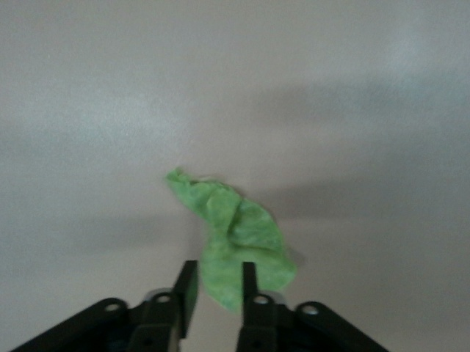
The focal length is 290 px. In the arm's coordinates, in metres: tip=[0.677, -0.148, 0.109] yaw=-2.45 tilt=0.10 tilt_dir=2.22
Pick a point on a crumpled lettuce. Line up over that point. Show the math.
Crumpled lettuce: at (236, 227)
Going straight down, the gripper lands at: (226, 224)
Offset right in the picture ≈ 0.010 m
Offset up in the picture ≈ -0.004 m
Picture right, in the arm's axes = (cos(yaw), sin(yaw)) = (cos(-2.45), sin(-2.45)) = (-0.770, -0.638)
Picture up, in the arm's axes = (-sin(yaw), cos(yaw)) = (0.638, -0.770)
Move = offset right × picture right + offset up × picture up = 0.010 × (-0.770, -0.638) + (-0.004) × (0.638, -0.770) = (-0.010, -0.003) m
New position = tip + move = (0.677, -0.148) + (-0.010, -0.003) = (0.667, -0.151) m
Length of the move = √((-0.010)² + (-0.003)²) = 0.010 m
Already lined up (within 0.02 m)? 0.010 < 0.02, so yes
